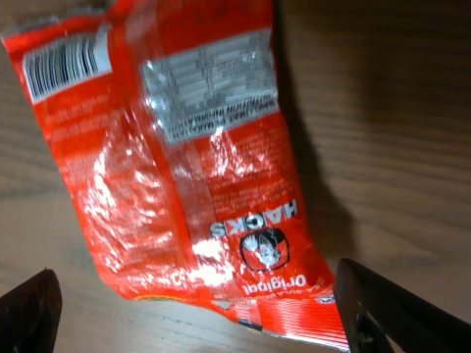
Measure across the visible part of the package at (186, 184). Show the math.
Physical size ≈ 8.7 cm
Opposite edges: (76, 209), (293, 161)
Size in the image = √((293 − 76)² + (209 − 161)²) = 222 px
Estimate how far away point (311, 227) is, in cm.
15.1
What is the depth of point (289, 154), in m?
0.11
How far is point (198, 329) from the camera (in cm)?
19.6
